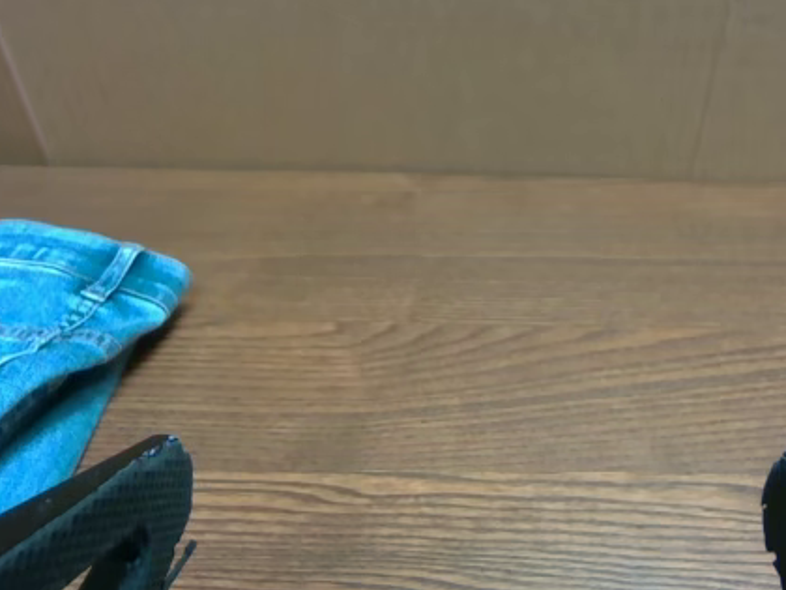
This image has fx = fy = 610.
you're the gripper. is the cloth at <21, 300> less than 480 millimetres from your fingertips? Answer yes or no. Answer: Yes.
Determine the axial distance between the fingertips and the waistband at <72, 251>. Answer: About 257 millimetres along the axis.
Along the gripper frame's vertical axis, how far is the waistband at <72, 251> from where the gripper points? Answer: Shift 86 millimetres down.
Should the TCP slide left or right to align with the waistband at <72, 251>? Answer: Confirmed: left.
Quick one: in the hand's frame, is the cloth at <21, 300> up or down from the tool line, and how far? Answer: Move 98 millimetres down.
